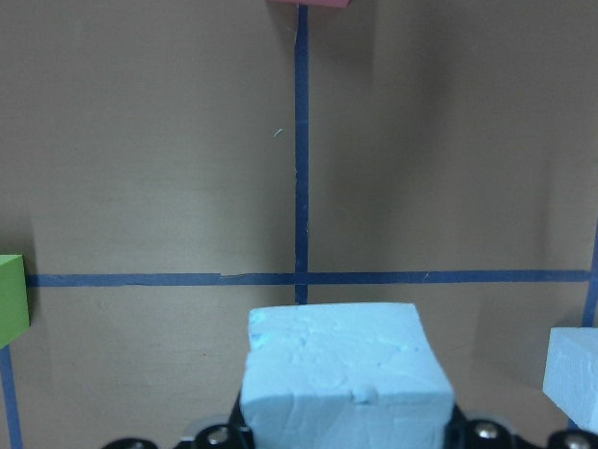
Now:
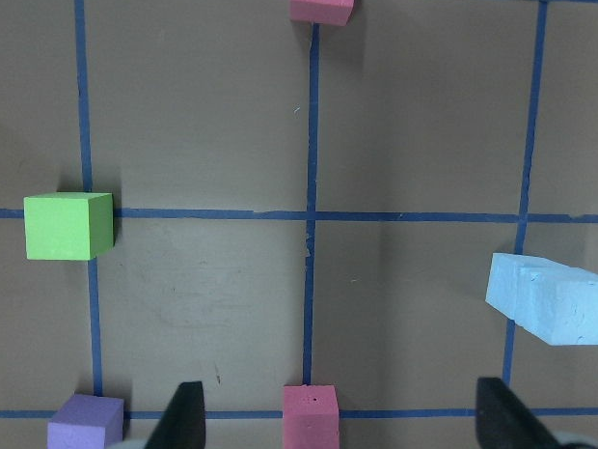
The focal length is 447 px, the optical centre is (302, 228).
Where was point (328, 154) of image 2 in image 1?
[324, 193]
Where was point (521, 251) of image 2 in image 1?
[591, 321]
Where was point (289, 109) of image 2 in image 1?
[267, 132]
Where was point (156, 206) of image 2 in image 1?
[85, 270]
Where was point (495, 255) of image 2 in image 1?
[555, 331]
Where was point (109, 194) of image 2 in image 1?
[19, 256]
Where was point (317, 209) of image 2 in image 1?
[310, 269]
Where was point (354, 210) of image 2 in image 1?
[361, 271]
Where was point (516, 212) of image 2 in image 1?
[587, 268]
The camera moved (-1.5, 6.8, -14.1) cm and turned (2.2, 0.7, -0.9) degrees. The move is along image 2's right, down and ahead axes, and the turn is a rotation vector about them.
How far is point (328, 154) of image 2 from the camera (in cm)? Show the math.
Same point in image 1: (324, 193)
Lens distortion: small
Without the rotation = (324, 193) rotated by (-2.2, -0.7, 0.9) degrees = (319, 211)
Parallax in y = 211 - 154 = 57 px
Pixels from centre = 211 - 228 = -17 px
Depth = (focal length × move down - pixels from centre × move ahead) / parallax = (447 × 6.8 - (-17) × (-14.1)) / 57 = (3039.6 - 239.7) / 57 = 2799.9 / 57 = 49.1 cm
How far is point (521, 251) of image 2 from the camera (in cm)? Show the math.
Same point in image 1: (591, 321)
Lens distortion: small
Without the rotation = (591, 321) rotated by (-2.2, -0.7, 0.9) degrees = (584, 343)
Parallax in y = 343 - 251 = 92 px
Pixels from centre = 343 - 228 = 115 px
Depth = (focal length × move down - pixels from centre × move ahead) / parallax = (447 × 6.8 - 115 × (-14.1)) / 92 = (3039.6 - (-1621.5)) / 92 = 4661.1 / 92 = 50.7 cm
